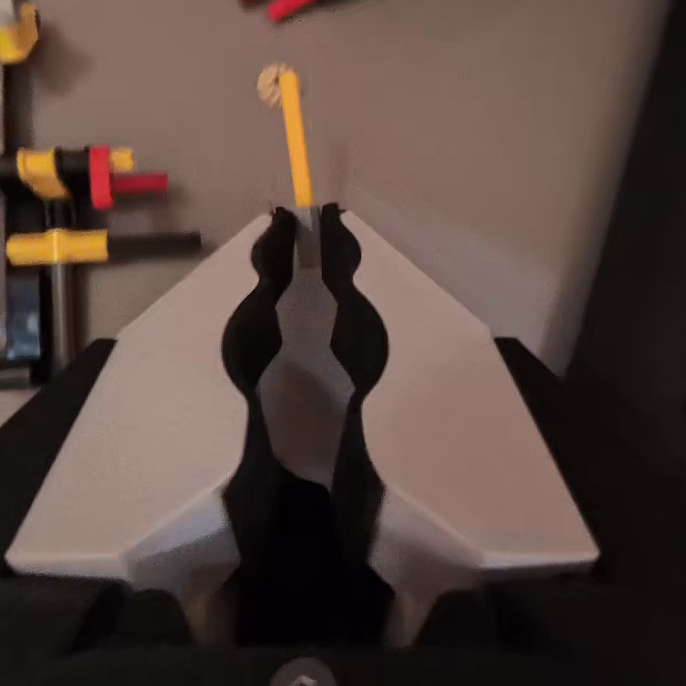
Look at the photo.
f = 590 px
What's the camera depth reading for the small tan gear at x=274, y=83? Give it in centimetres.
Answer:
The depth is 17.0 centimetres.
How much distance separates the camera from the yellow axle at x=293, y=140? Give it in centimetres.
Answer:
15.1 centimetres.
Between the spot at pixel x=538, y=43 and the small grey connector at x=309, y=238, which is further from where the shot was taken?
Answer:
The spot at pixel x=538, y=43 is deeper.
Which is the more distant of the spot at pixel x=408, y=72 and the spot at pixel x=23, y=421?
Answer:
The farther one is the spot at pixel x=408, y=72.
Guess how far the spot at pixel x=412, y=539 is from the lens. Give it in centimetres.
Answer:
The camera is 7.1 centimetres from the spot at pixel x=412, y=539.
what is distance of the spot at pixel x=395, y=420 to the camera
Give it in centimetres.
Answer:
Looks like 8.4 centimetres.
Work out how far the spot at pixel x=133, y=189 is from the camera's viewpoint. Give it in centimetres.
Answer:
About 15.6 centimetres.
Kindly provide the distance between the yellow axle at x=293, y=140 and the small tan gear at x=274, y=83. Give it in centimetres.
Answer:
Looks like 3.2 centimetres.
